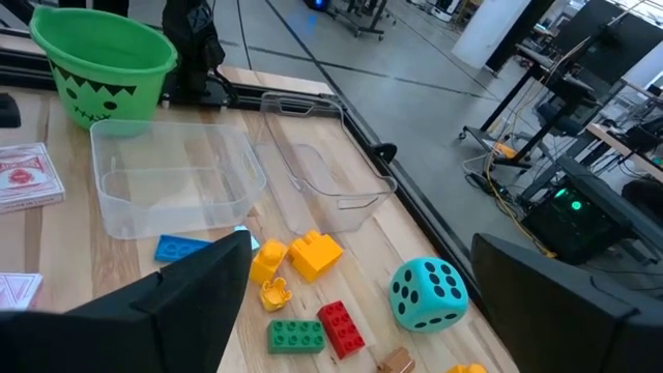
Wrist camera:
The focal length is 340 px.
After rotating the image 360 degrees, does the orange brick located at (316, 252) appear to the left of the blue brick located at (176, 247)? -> No.
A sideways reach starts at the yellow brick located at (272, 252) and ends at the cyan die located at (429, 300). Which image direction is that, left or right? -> Right.
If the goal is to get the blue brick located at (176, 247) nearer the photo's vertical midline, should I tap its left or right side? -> Left.
